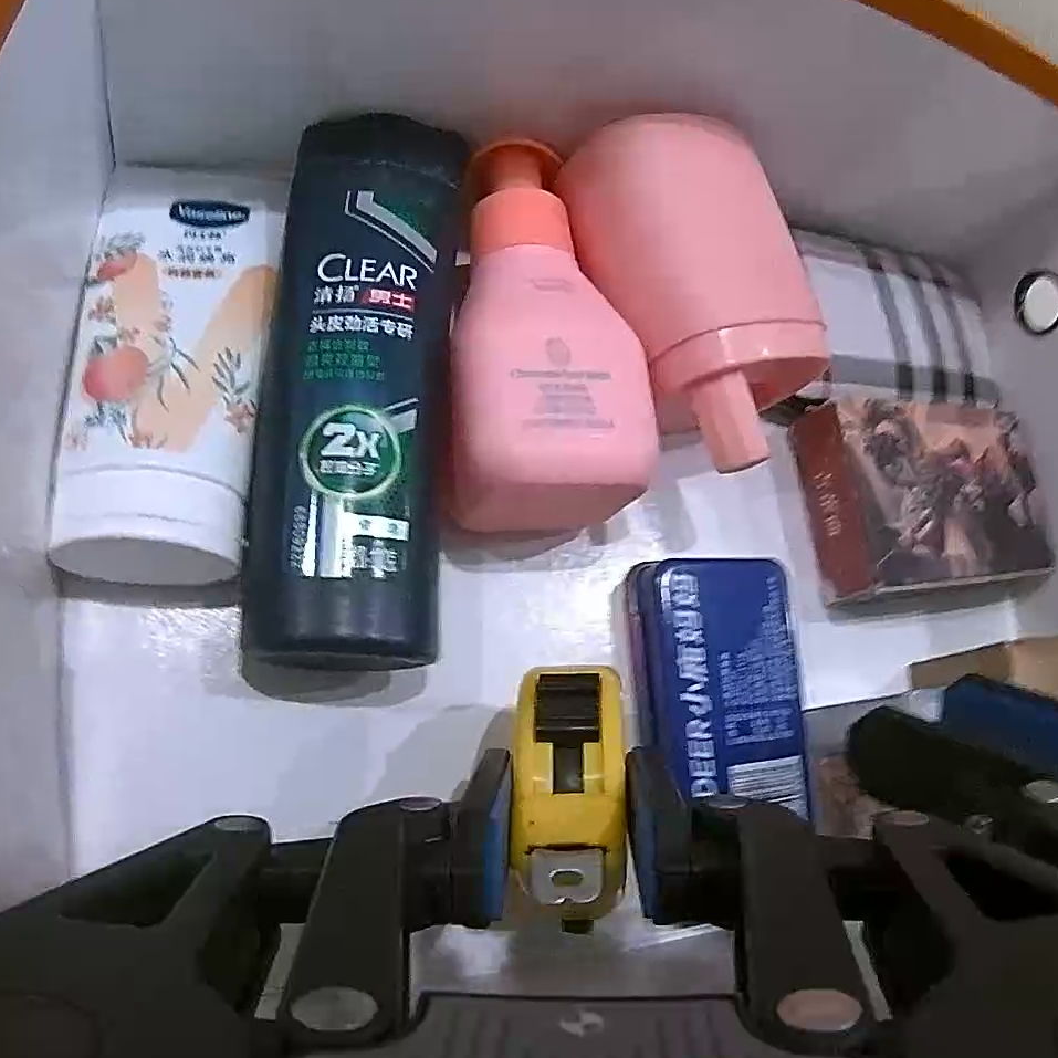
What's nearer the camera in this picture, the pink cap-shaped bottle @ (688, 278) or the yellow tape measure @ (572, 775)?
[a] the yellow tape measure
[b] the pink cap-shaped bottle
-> [a] the yellow tape measure
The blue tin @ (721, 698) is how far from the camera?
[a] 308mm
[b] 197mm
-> [b] 197mm
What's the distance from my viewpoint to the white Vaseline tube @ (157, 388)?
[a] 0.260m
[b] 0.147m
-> [b] 0.147m
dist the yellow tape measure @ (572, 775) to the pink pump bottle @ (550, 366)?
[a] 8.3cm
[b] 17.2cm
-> [a] 8.3cm
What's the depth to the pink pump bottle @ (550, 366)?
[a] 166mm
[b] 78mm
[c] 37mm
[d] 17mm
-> [a] 166mm
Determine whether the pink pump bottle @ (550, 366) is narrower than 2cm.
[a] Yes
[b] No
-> [b] No
